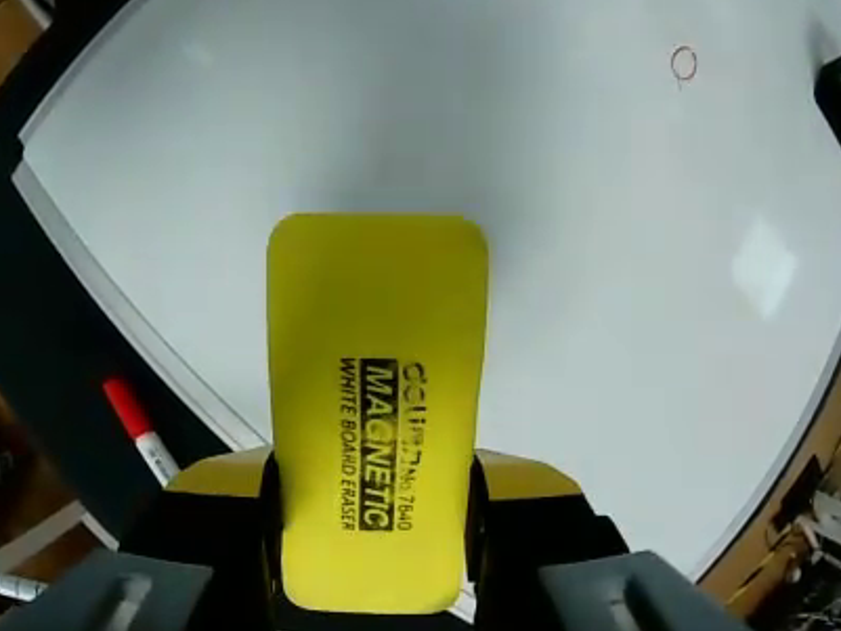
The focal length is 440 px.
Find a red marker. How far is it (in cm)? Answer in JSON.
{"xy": [118, 390], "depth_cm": 21.6}
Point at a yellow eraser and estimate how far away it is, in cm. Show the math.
Location: (378, 296)
Endpoints: (273, 414), (475, 414)
Size in pixels = 475 - 273 = 202 px
Actual size ≈ 4.7 cm
Depth = focal length * actual size / size in pixels = 440 * 4.7 / 202 = 10.2 cm
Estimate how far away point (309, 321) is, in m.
0.096
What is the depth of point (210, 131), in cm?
22.7
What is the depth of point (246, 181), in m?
0.224
